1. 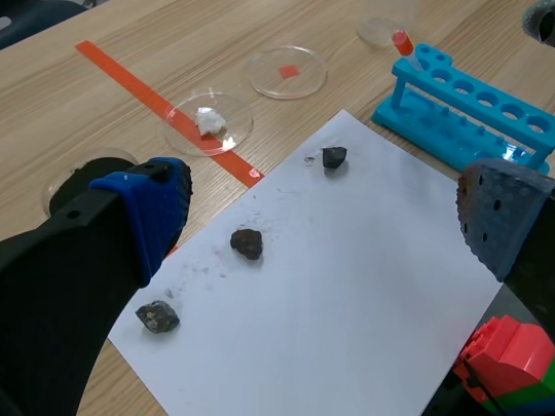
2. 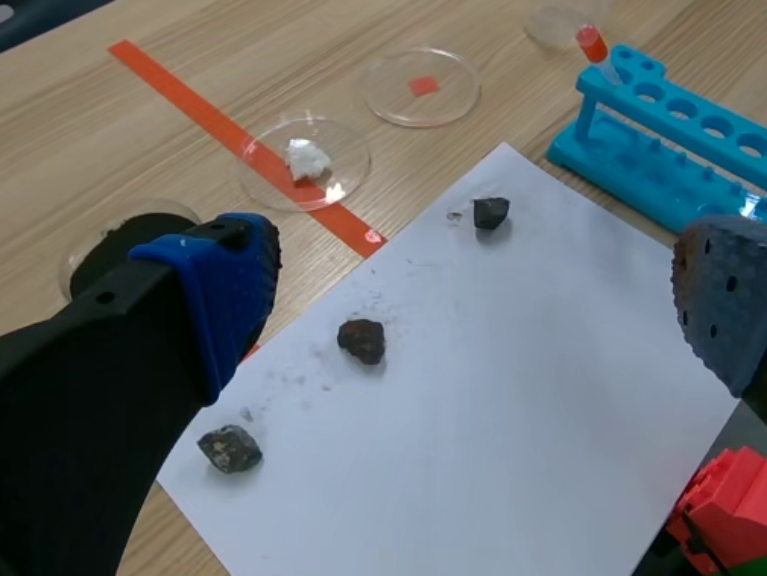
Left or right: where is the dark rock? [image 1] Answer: Left.
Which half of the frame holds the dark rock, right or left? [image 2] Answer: Left.
